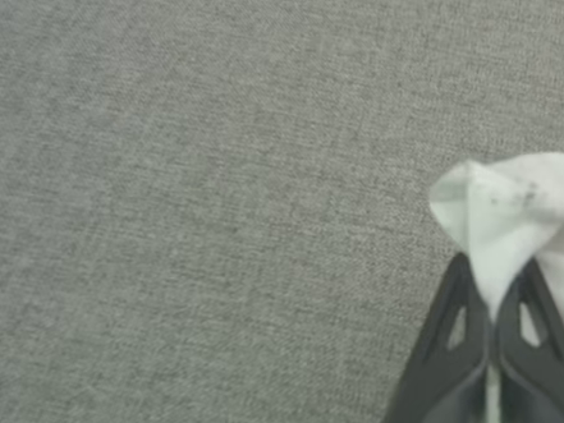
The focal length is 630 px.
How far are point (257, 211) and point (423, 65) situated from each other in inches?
2.57

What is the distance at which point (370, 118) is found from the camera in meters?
0.171

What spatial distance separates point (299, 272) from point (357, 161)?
0.034m

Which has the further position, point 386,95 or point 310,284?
point 386,95

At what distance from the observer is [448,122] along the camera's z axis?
0.168 metres

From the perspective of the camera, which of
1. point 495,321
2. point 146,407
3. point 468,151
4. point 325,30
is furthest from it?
point 325,30

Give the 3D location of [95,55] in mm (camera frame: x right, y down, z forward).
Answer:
(-49, -43, 193)

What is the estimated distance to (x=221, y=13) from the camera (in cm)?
19.7

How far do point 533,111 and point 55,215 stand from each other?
125 millimetres

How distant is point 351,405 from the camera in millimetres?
135

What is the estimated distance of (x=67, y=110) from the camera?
0.183 metres

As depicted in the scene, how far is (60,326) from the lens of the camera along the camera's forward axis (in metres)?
0.153

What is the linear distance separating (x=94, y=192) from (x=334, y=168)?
57mm

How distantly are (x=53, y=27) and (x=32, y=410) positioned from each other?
109 mm

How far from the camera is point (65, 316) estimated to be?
6.05 inches

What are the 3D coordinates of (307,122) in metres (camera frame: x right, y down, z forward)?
(0.007, -0.024, 0.173)

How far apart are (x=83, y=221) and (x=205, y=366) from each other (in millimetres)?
47

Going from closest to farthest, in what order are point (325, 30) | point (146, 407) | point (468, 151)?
point (146, 407), point (468, 151), point (325, 30)

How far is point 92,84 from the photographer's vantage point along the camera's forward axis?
0.613ft

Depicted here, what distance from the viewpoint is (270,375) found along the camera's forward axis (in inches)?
5.54

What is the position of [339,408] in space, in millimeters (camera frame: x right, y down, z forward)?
(12, 42, 135)

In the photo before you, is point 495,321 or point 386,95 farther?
point 386,95

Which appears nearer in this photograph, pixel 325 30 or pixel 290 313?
pixel 290 313
